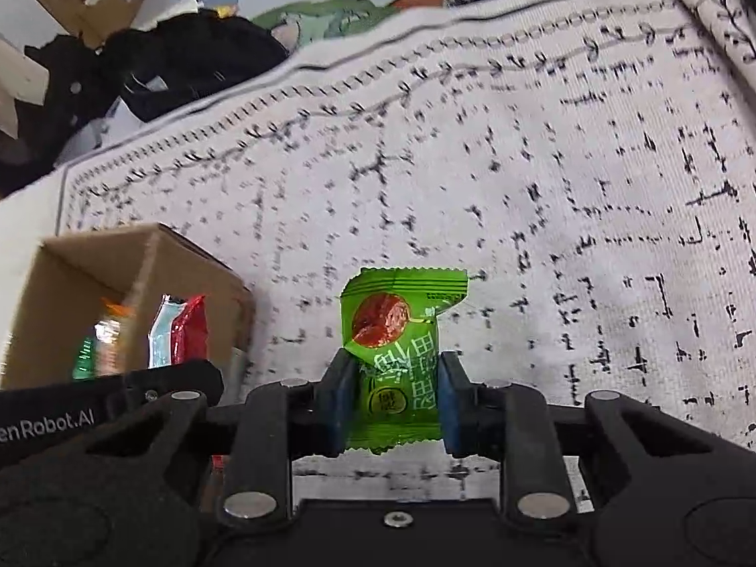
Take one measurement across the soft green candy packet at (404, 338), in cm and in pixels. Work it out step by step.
True size ≈ 5.1 cm
Edge pixels: (404, 268), (404, 444)
Size in pixels = 444 − 268 = 176 px
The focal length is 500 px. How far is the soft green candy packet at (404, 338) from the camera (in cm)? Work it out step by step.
Distance from the camera = focal length × true size ÷ size in pixels = 500 × 5.1 ÷ 176 = 14.5 cm
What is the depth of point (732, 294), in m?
0.216
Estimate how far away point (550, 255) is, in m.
0.263
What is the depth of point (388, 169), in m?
0.327
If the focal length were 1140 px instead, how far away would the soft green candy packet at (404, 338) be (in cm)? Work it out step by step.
Distance from the camera = focal length × true size ÷ size in pixels = 1140 × 5.1 ÷ 176 = 33.0 cm
